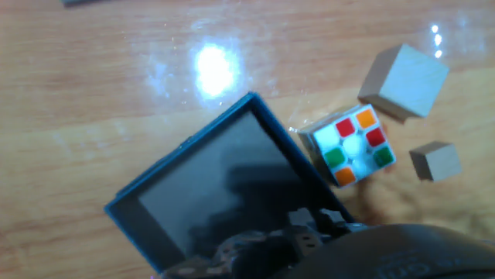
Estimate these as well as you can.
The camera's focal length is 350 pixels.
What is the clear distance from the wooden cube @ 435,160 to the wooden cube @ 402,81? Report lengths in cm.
4

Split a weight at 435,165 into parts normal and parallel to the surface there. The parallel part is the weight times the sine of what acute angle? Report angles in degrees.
5

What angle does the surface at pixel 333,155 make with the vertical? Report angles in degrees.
88

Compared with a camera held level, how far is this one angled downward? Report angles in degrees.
85

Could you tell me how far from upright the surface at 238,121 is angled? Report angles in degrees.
89

